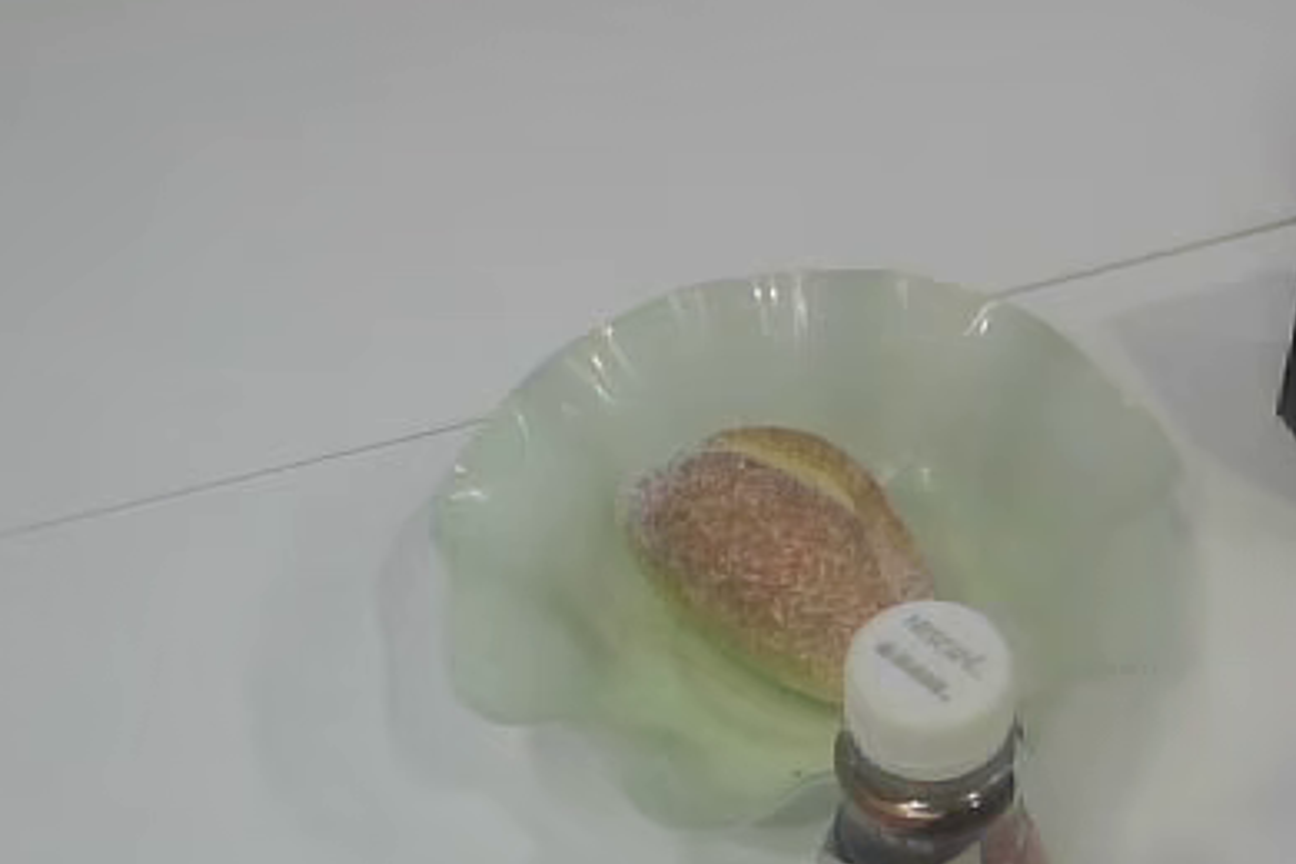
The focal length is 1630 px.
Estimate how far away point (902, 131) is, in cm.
67.6
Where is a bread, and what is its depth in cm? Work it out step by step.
Pixel: (765, 533)
Edges: (705, 629), (852, 461)
Size in pixels = sqrt((852 - 705)**2 + (629 - 461)**2) = 223 px
Real size ~ 6.5 cm
Depth = focal length * real size / size in pixels = 1630 * 6.5 / 223 = 47.5 cm
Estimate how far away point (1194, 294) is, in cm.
60.6
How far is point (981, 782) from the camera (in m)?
0.308
